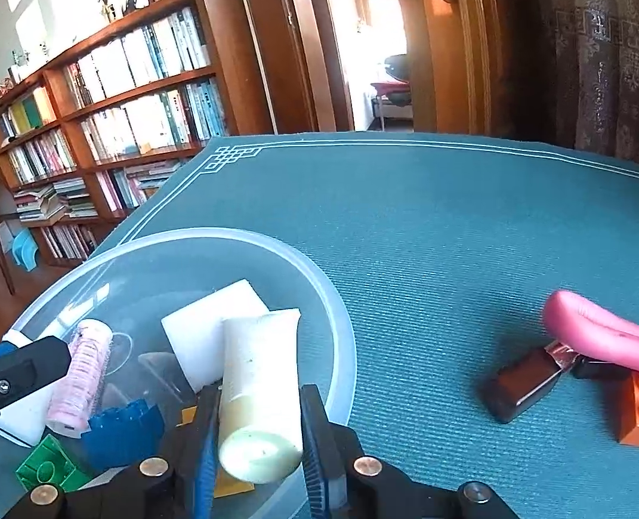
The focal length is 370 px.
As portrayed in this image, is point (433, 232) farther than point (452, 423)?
Yes

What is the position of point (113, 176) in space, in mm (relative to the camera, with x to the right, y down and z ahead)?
(-848, -376, 1340)

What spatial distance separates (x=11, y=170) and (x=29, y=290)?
720 millimetres

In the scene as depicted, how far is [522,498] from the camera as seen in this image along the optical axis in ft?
0.370

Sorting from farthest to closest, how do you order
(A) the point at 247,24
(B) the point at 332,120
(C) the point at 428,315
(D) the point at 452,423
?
(B) the point at 332,120 → (A) the point at 247,24 → (C) the point at 428,315 → (D) the point at 452,423

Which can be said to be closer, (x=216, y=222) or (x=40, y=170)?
(x=216, y=222)

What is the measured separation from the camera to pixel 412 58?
40.8 cm

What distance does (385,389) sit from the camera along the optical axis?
0.552 feet

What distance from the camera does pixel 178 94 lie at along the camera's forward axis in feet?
3.482

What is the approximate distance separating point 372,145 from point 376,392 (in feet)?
1.059

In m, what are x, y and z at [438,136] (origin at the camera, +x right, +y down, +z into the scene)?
(0.153, -0.155, 0.425)

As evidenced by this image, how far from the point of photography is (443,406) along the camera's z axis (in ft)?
0.514

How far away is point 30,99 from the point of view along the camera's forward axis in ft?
4.000

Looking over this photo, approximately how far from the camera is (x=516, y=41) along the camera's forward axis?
0.601 m

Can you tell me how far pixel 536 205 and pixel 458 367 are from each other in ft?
0.646

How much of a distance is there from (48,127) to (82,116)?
9.38 inches

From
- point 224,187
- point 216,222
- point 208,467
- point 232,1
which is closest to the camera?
point 208,467

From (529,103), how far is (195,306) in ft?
2.798

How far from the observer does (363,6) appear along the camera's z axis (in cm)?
296.9

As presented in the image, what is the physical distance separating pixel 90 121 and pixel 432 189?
1422 mm

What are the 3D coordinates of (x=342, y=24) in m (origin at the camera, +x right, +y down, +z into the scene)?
(0.230, -1.618, 2.144)

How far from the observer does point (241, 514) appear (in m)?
0.119

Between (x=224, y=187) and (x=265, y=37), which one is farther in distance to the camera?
(x=265, y=37)
